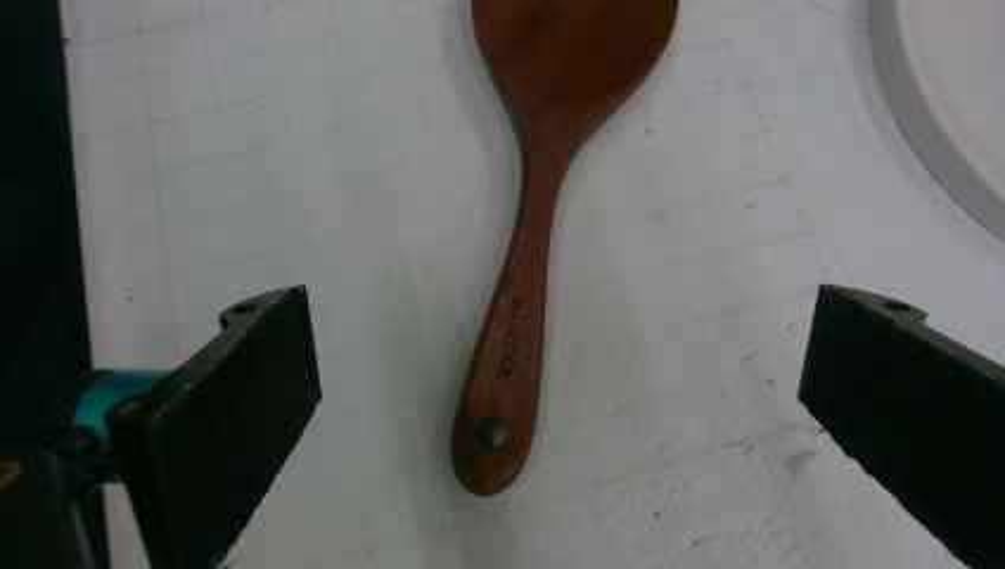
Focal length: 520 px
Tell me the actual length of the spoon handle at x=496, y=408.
9.8 centimeters

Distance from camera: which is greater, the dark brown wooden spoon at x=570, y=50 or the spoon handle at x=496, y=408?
The dark brown wooden spoon

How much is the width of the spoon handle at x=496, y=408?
1.9 centimeters

